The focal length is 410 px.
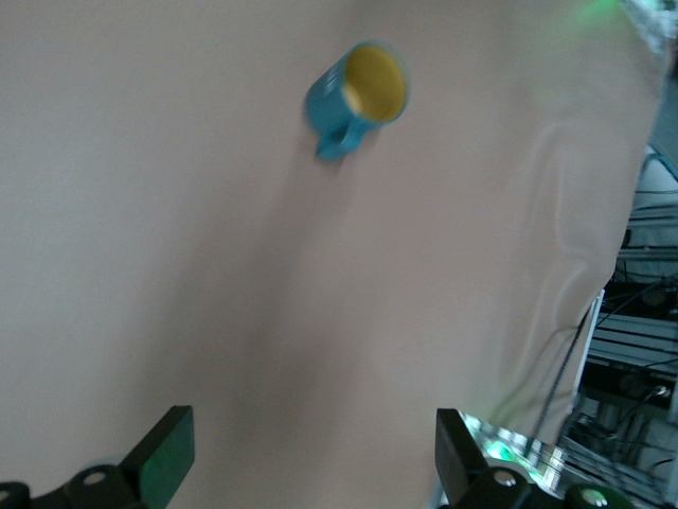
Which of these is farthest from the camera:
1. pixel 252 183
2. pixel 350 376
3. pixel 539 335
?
pixel 539 335

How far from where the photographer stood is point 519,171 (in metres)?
0.653

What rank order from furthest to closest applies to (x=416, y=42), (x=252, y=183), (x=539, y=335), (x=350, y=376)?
1. (x=539, y=335)
2. (x=416, y=42)
3. (x=350, y=376)
4. (x=252, y=183)

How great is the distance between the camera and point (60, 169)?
361 millimetres

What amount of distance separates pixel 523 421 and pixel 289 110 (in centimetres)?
59.8

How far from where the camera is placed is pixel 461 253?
59.5cm

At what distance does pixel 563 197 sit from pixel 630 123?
27.1 cm

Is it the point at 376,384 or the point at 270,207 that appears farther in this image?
the point at 376,384

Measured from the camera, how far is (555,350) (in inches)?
27.81

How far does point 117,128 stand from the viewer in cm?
38.1

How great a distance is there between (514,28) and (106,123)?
60.6 centimetres

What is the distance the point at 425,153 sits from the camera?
560mm

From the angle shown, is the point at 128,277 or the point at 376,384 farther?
the point at 376,384

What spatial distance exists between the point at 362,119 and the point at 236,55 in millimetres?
158

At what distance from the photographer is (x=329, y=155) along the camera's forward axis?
18.19 inches

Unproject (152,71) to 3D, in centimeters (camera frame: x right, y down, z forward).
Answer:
(-18.4, -18.1, 39.5)

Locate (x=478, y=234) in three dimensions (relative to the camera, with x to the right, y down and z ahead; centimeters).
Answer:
(20.3, -3.6, 61.1)

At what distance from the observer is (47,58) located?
355mm

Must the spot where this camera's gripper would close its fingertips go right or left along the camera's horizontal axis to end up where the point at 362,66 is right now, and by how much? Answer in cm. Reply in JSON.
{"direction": "right", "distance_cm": 3.2}

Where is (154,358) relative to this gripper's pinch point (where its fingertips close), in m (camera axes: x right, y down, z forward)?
(-0.174, 0.036, 0.237)

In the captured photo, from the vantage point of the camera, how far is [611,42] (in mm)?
772

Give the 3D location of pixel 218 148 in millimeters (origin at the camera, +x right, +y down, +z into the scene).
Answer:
(-129, -115, 427)

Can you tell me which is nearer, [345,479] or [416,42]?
[345,479]

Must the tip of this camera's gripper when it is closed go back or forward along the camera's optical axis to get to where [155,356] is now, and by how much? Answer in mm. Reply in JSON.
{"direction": "forward", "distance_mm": 237}

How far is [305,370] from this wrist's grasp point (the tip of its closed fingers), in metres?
0.325

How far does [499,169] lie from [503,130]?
60mm

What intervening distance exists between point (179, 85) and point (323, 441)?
42.6cm
